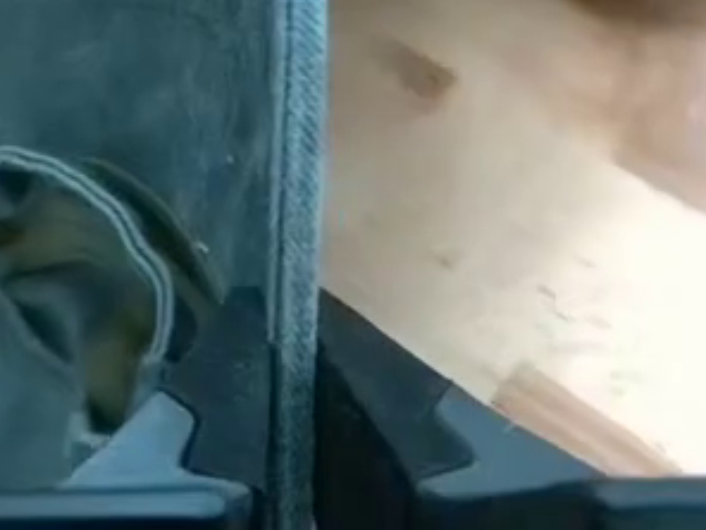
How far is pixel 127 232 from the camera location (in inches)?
6.32

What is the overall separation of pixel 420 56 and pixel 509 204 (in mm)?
40

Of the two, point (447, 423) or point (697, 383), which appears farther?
point (697, 383)

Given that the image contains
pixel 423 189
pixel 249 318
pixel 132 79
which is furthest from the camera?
pixel 423 189

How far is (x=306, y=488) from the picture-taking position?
87 mm

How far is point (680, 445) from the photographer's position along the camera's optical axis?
0.17 meters

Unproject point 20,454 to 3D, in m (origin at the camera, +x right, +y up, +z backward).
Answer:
(-0.078, -0.045, -0.174)

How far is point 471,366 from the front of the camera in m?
0.17

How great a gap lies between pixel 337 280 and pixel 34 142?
0.254 ft

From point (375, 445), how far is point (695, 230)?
124 mm

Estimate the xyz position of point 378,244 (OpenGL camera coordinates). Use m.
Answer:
(0.005, 0.005, -0.177)

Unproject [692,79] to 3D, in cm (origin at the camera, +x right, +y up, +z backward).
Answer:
(7.1, 4.0, -17.4)

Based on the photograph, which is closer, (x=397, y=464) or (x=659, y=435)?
(x=397, y=464)

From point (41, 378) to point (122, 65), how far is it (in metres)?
0.08

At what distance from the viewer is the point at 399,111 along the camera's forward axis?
0.18 metres

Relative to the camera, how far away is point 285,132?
0.09 metres

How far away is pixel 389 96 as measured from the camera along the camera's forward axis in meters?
0.18

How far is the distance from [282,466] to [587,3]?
0.448ft

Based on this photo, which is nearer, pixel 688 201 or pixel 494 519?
pixel 494 519

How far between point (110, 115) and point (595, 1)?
4.34 inches

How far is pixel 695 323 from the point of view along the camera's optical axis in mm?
169

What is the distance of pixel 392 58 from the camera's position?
7.14 inches

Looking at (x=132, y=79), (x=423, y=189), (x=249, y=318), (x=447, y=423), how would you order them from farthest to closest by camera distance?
(x=423, y=189) > (x=132, y=79) > (x=249, y=318) > (x=447, y=423)
